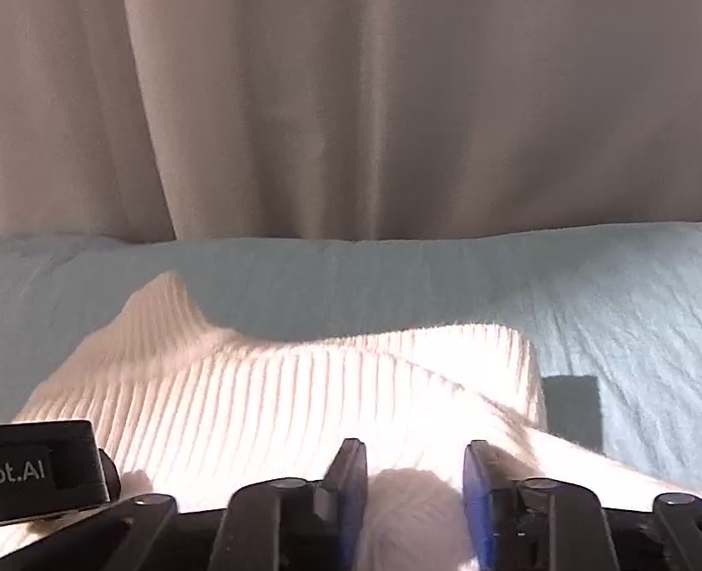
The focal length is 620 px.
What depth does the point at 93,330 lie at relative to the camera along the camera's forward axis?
0.32m

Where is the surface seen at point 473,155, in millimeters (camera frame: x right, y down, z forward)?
(80, -87, 405)

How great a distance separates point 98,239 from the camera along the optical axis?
0.46 m

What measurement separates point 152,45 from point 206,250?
133 millimetres

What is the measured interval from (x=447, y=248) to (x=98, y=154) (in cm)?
27.6

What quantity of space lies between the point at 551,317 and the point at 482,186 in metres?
0.17

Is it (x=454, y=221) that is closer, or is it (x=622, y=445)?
(x=622, y=445)

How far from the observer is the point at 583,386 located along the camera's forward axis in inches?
8.92

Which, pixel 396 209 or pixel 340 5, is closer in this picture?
pixel 340 5

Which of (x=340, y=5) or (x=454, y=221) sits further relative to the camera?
(x=454, y=221)

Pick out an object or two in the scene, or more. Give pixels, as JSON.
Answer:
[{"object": "sock", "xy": [280, 397]}]

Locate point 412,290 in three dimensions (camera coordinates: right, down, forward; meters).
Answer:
(0.030, 0.003, 0.302)

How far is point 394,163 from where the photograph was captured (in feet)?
1.37

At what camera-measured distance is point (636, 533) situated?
0.08m

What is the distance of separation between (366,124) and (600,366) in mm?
239

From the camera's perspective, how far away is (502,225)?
433 millimetres

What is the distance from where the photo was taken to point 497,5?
0.34m

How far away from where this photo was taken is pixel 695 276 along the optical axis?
0.886 feet
